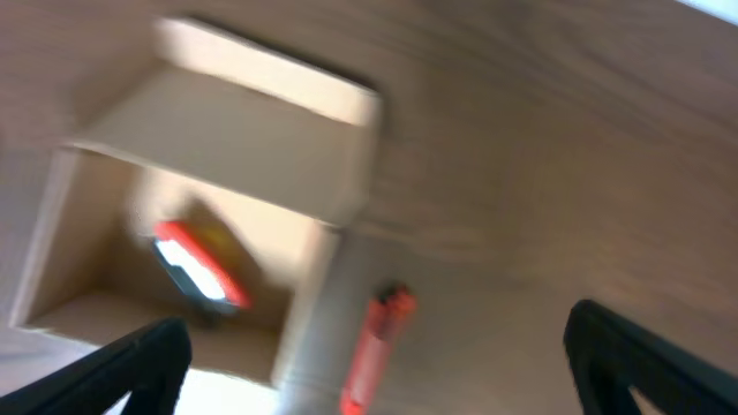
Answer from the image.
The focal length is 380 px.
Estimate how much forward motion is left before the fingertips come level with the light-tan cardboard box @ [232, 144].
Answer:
around 229 millimeters
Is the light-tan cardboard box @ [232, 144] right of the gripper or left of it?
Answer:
left
